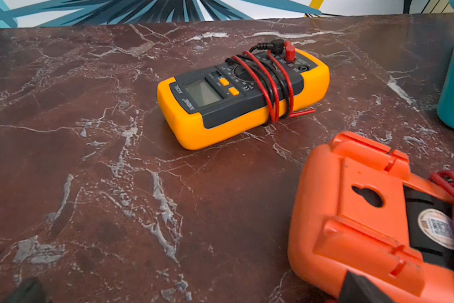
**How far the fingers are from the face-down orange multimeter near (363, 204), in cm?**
The face-down orange multimeter near (363, 204) is 10.2 cm away.

